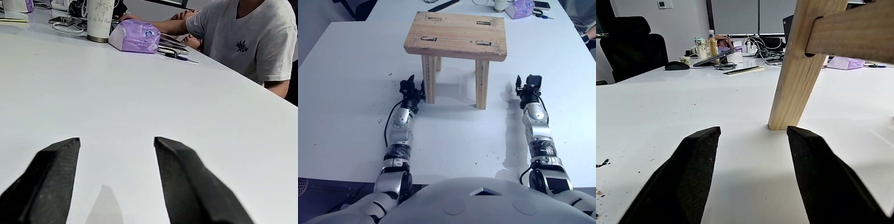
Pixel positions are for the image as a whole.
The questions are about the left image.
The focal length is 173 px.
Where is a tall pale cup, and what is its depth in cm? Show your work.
Position in the image: (101, 12)
Opposite edges: (87, 13), (112, 13)
Apparent span = 112 − 87 = 25 px
Physical span ≈ 6.7 cm
Distance = focal length × physical span / apparent span = 173 × 6.7 / 25 = 46.4 cm
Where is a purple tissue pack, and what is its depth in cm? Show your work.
Position in the image: (135, 37)
Opposite edges: (111, 33), (159, 38)
Apparent span = √((159 − 111)² + (38 − 33)²) = 48 px
Physical span ≈ 13.3 cm
Distance = focal length × physical span / apparent span = 173 × 13.3 / 48 = 47.9 cm
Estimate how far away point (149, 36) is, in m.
0.46
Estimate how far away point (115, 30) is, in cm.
46.9
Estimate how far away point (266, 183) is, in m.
0.16
